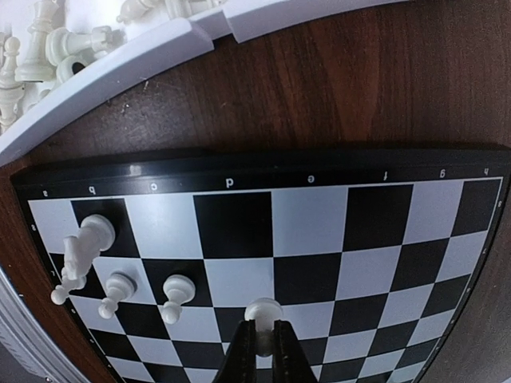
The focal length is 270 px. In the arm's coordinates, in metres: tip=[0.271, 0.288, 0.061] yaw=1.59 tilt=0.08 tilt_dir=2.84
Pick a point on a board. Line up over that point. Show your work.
Board: pixel (368, 242)
Where the gripper would land: (264, 334)
Error right in the image ≈ 0.049 m
Error up in the image ≈ 0.019 m
Image right, in the arm's axes = (cos(yaw), sin(yaw)) = (cos(1.59), sin(1.59)) = (-0.019, 1.000)
Image up, in the arm's axes = (-sin(yaw), cos(yaw)) = (-1.000, -0.019)
Move = error right * image right + error up * image up = 0.049 * (-0.019, 1.000) + 0.019 * (-1.000, -0.019) = (-0.020, 0.049) m
Target = tip + move = (0.271, 0.288) + (-0.020, 0.049) = (0.251, 0.337) m
Distance to move = sqrt((-0.020)^2 + 0.049^2) = 0.053 m
Lined up to begin with (within 0.02 m)? 0.053 >= 0.02, so no
